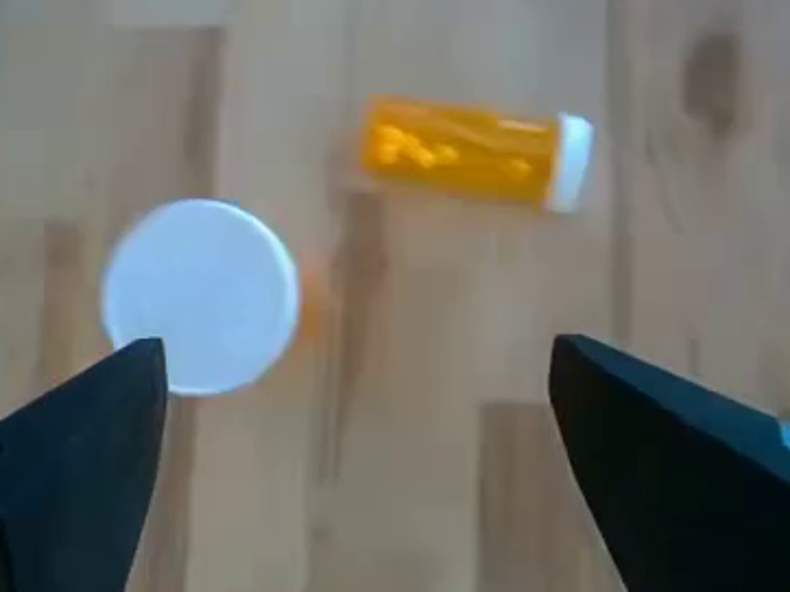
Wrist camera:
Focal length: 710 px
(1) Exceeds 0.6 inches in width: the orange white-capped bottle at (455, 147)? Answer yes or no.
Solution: Yes.
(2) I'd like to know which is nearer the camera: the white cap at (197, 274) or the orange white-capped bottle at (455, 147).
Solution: Checking the white cap at (197, 274) against the orange white-capped bottle at (455, 147), the one with less depth is the white cap.
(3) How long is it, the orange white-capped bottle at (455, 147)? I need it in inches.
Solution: The estimated length of the orange white-capped bottle at (455, 147) is 2.6 inches.
